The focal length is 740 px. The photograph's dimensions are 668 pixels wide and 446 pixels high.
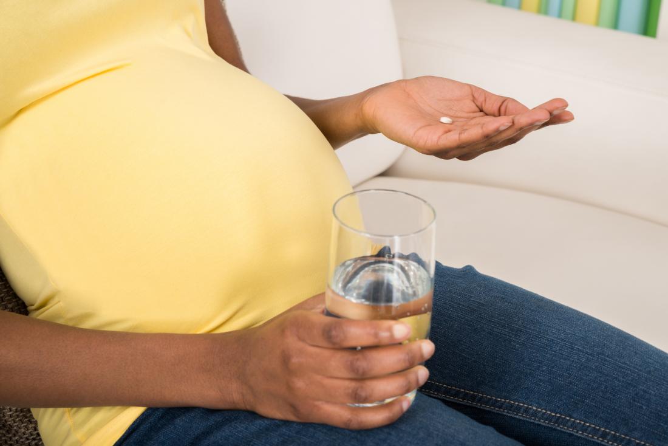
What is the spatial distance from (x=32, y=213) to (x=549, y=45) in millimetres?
970

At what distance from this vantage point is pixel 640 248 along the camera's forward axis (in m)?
1.14

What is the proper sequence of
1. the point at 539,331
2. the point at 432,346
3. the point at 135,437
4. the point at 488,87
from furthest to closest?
the point at 488,87
the point at 539,331
the point at 135,437
the point at 432,346

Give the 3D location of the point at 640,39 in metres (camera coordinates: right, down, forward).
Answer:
(0.57, -0.34, 1.38)

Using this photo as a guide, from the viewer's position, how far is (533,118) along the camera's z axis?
684 mm

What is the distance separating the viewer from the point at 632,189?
1.27 meters

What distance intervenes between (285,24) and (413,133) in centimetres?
55

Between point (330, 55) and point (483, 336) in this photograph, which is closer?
point (483, 336)

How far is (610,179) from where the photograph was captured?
1.28 m

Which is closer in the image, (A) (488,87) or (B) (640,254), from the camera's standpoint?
(B) (640,254)

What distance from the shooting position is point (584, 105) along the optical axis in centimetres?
126

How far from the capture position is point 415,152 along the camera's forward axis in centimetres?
145

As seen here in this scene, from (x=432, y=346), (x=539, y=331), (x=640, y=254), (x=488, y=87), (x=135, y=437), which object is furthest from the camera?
(x=488, y=87)

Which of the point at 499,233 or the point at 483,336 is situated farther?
the point at 499,233

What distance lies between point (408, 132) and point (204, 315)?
10.9 inches

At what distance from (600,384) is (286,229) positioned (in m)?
0.34

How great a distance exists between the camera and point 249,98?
0.75 metres

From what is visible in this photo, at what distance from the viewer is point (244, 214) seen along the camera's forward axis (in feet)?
2.23

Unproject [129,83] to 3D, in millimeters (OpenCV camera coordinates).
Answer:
(-199, -135, 720)

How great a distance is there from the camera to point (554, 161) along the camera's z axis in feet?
4.31

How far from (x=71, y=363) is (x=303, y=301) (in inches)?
7.6

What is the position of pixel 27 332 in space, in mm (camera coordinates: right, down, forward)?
(-244, 87, 590)

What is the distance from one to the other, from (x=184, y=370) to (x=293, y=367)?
12cm
